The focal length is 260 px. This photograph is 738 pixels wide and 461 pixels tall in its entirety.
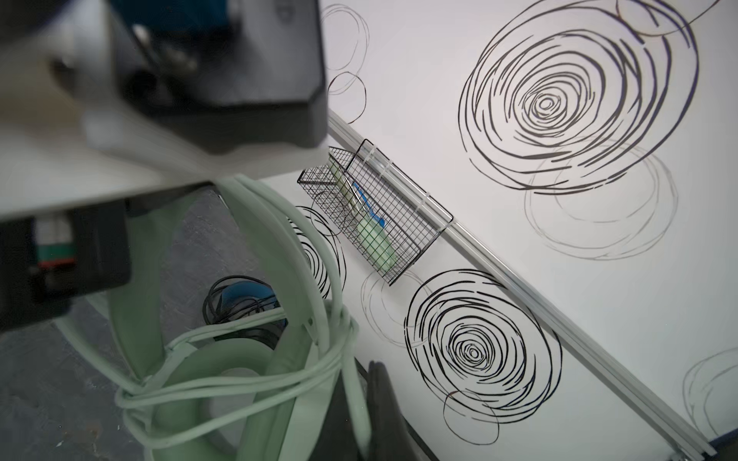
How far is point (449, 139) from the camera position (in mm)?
544

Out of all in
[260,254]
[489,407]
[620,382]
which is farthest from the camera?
[489,407]

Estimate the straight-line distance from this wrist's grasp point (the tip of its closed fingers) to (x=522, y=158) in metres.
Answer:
0.528

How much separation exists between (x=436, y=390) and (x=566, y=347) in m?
0.293

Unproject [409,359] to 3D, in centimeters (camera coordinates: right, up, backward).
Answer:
(12.2, -30.7, -64.8)

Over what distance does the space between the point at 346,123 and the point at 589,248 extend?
544 mm

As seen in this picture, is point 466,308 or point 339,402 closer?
point 339,402

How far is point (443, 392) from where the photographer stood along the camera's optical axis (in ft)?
2.017

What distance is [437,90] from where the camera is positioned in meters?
0.542

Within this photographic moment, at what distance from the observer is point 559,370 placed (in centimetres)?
50.1

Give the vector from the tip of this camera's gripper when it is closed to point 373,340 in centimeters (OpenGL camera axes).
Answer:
(3.4, -22.8, -59.5)

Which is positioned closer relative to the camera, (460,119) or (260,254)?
(260,254)

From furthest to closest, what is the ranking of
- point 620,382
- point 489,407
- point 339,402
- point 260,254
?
1. point 489,407
2. point 620,382
3. point 260,254
4. point 339,402

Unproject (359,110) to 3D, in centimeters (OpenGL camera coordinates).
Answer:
(-0.3, 27.6, -63.6)

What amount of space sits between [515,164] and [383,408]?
539mm

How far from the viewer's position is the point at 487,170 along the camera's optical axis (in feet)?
1.698

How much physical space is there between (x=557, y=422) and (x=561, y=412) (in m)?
0.022

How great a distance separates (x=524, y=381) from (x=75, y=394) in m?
0.757

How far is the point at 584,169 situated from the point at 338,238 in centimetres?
54.1

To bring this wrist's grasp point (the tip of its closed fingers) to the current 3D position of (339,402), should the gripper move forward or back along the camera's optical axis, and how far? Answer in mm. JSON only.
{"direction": "back", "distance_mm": 22}

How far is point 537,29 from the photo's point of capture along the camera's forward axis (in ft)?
1.483

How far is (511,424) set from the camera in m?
0.552

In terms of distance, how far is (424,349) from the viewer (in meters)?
0.629

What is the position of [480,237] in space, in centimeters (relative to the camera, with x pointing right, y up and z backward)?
(24.9, -1.6, -53.5)

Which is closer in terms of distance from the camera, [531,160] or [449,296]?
[531,160]

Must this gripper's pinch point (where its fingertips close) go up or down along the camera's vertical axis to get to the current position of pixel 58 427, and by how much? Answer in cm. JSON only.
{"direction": "down", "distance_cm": 18.3}

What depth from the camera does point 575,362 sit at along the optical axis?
48.7 cm
